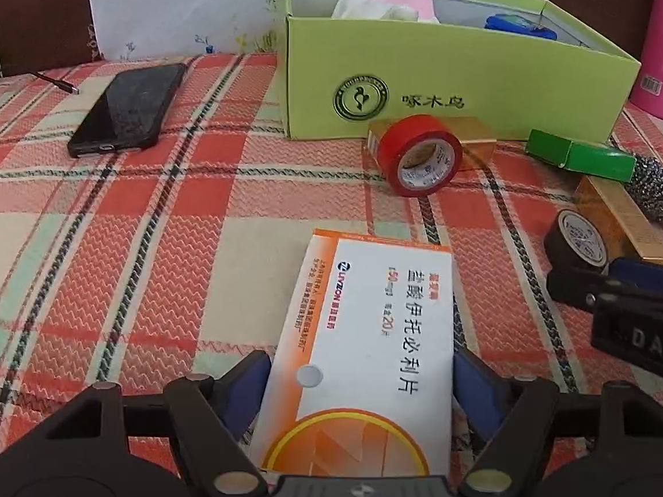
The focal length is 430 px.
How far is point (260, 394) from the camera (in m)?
0.127
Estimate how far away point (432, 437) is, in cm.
12.0
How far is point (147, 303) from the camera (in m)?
0.181
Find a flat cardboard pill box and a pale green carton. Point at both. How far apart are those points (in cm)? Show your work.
Flat cardboard pill box: pixel (368, 354), depth ≈ 13.8 cm
Pale green carton: pixel (454, 95), depth ≈ 27.2 cm
Offset across the image ≈ 15.3 cm
Depth offset = 27.2 - 13.8 = 13.4 cm
Straight-line distance = √(offset across the image² + depth offset²) = √(15.3² + 13.4²) = 20.3 cm
